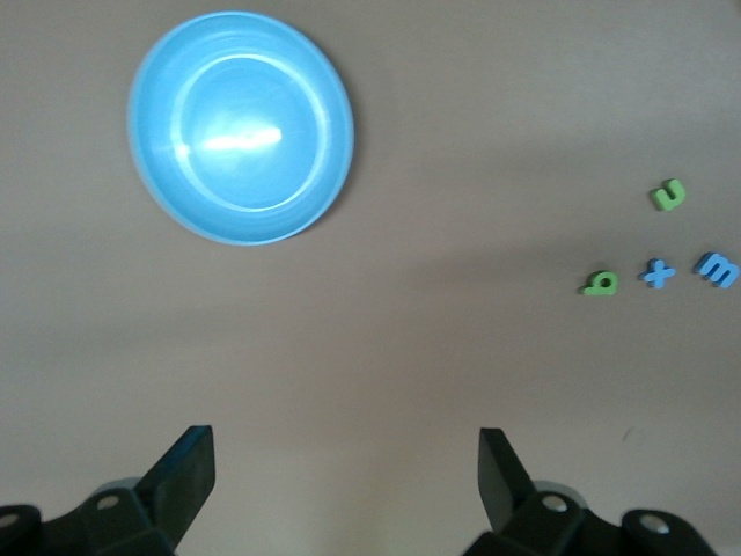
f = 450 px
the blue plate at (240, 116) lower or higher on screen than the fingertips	higher
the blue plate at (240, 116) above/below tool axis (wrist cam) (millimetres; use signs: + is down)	-194
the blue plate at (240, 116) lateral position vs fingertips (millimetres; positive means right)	-115
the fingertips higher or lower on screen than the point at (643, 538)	higher
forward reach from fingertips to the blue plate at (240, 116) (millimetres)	269
